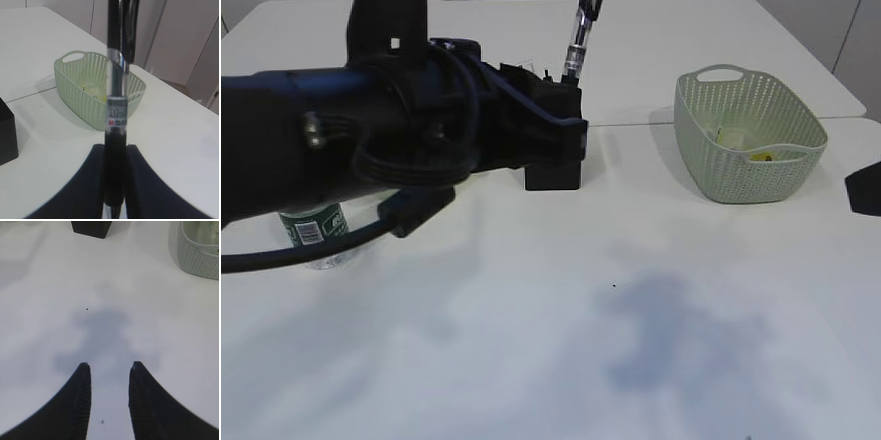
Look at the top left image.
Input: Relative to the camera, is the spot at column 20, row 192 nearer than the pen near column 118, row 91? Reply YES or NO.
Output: NO
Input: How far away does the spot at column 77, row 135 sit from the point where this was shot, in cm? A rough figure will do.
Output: 49 centimeters
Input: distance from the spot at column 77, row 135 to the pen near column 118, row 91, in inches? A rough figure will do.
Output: 15 inches
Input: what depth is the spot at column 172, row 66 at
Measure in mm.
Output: 2010 millimeters
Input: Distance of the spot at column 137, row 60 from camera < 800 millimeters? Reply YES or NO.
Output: NO
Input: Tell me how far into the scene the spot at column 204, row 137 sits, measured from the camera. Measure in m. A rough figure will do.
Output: 0.55 meters
